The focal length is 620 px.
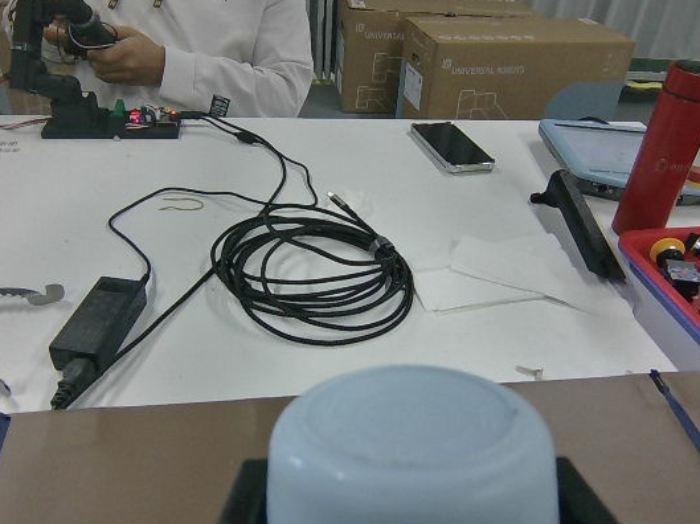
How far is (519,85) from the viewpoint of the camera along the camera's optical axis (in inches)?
100.54

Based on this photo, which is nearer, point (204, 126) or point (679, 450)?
point (679, 450)

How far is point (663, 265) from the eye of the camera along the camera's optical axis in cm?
69.6

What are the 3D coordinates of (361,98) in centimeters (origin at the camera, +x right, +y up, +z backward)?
(5.7, 78.0, -294.2)

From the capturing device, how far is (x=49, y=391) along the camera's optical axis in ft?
1.751

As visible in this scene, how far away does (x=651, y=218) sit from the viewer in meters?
0.768

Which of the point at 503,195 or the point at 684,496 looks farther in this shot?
the point at 503,195

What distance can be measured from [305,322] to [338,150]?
0.408 metres

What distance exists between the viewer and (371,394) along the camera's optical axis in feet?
0.427

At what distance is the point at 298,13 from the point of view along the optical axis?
1.297 meters

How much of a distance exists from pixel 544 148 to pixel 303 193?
16.79 inches

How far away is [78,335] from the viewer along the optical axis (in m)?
0.549

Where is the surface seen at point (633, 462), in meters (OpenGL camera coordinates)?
(0.195, -0.138, -0.419)

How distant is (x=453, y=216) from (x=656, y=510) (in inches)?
18.98

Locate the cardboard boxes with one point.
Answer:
(516,65)

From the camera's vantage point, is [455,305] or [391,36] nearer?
[455,305]

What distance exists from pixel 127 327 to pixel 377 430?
0.518 m

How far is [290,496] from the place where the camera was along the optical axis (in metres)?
0.110
